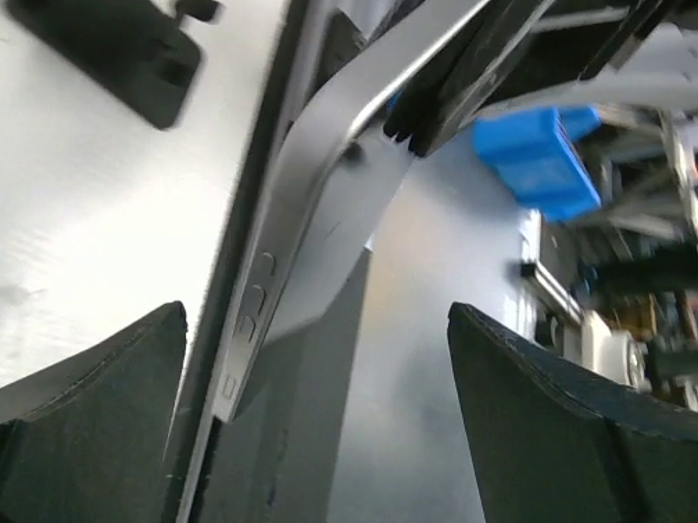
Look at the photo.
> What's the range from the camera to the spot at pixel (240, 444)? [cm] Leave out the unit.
37.5
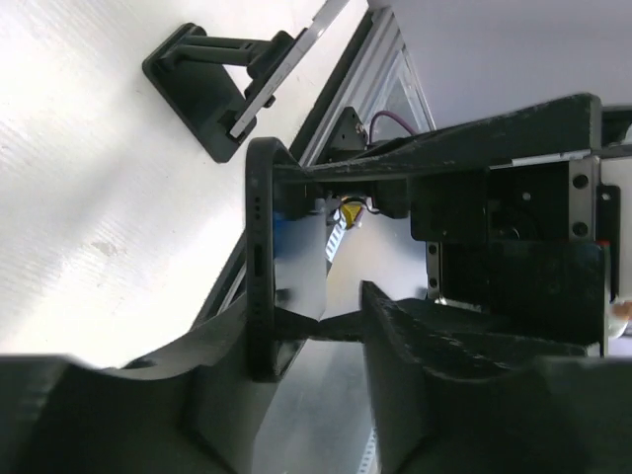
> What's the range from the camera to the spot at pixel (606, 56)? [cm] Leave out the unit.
55.1
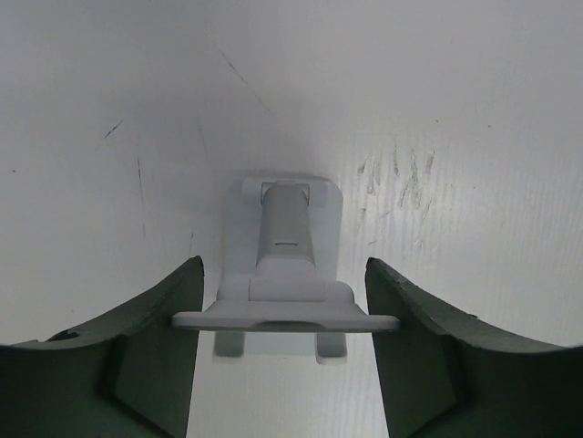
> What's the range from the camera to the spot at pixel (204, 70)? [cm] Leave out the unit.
19.1
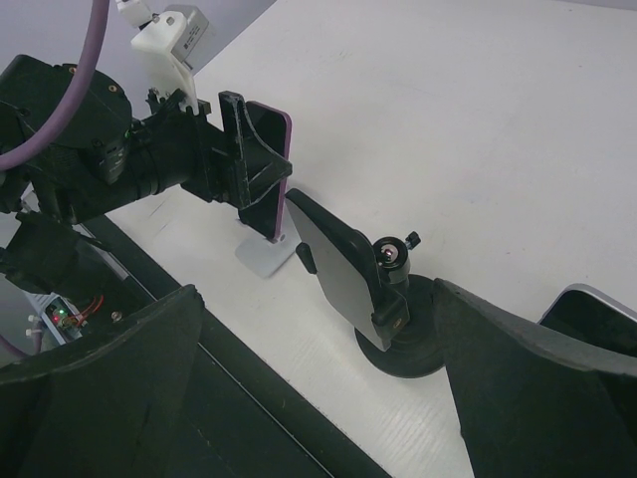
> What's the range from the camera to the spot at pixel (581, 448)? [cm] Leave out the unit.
6.6
